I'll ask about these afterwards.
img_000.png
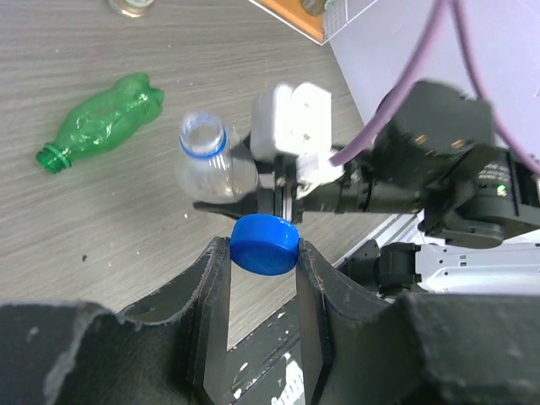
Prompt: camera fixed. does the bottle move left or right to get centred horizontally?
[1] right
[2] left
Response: [1]

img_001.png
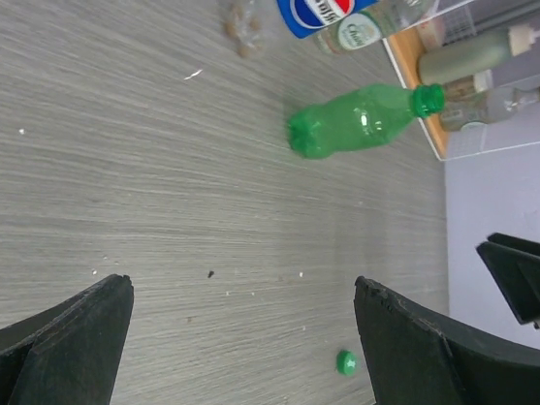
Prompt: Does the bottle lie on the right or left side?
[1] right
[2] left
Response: [1]

